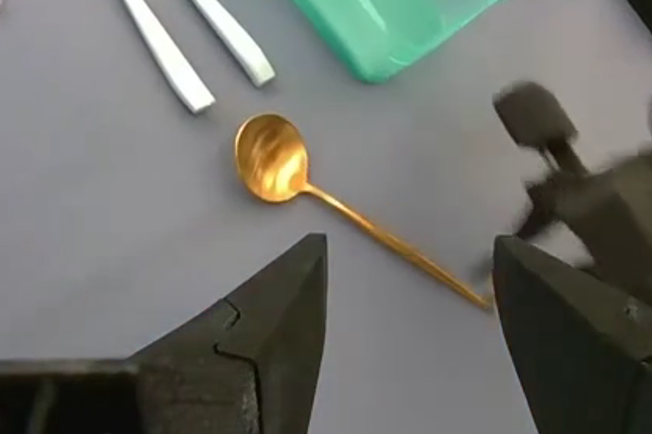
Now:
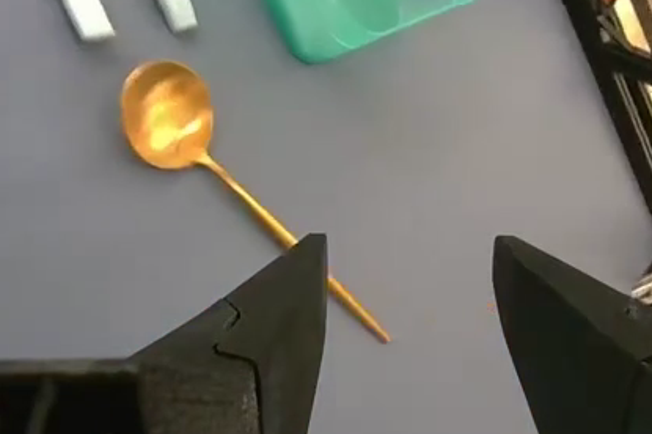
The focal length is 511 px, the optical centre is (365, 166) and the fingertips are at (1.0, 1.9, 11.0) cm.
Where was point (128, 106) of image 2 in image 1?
[241, 158]
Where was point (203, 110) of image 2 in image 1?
[297, 147]
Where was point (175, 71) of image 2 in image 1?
[270, 121]
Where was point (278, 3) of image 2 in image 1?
[337, 41]
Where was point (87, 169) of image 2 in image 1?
[216, 214]
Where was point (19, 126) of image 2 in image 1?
[161, 192]
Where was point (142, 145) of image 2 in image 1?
[258, 187]
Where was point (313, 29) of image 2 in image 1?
[370, 55]
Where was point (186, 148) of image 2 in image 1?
[291, 181]
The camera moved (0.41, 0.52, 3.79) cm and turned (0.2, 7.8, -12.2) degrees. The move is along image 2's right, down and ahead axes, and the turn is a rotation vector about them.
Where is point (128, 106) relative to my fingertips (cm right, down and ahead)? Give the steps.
Match in image 1: (241, 158)
Lens distortion: small
With the camera's turn undone = (241, 158) rotated by (-0.2, -7.8, 12.2) degrees = (169, 125)
Parallax in x = 169 − 128 = 41 px
Pixels from centre = 169 − 365 = -196 px
Depth = (focal length × move right − pixels from centre × move ahead) ÷ parallax = (511 × 0.41 − (-196) × 3.79) ÷ 41 = (209.51 − (-742.84)) ÷ 41 = 952.35 ÷ 41 = 23.2 cm
Right of the camera ≈ -10.9 cm
Down from the camera ≈ -2.8 cm
From the fingertips = (right, down, depth) − fingertips = (-10.9, -2.8, 23.2) − (1.0, 1.9, 11.0) = (-11.9, -4.7, 12.2) cm
Between the fingers? no
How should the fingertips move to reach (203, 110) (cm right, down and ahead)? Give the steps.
Match in image 1: (297, 147)
Lens distortion: small
With the camera's turn undone = (297, 147) rotated by (-0.2, -7.8, 12.2) degrees = (231, 126)
Parallax in x = 231 − 203 = 28 px
Pixels from centre = 231 − 365 = -134 px
Depth = (focal length × move right − pixels from centre × move ahead) ÷ parallax = (511 × 0.41 − (-134) × 3.79) ÷ 28 = (209.51 − (-507.86)) ÷ 28 = 717.37 ÷ 28 = 25.6 cm
Right of the camera = (x − centre x) × depth ÷ focal length = (203 − 365) × 25.6 ÷ 511 = -8.1 cm
Down from the camera = (y − centre y) × depth ÷ focal length = (110 − 166) × 25.6 ÷ 511 = -2.8 cm
From the fingertips = (right, down, depth) − fingertips = (-8.1, -2.8, 25.6) − (1.0, 1.9, 11.0) = (-9.1, -4.7, 14.6) cm
Between the fingers? no
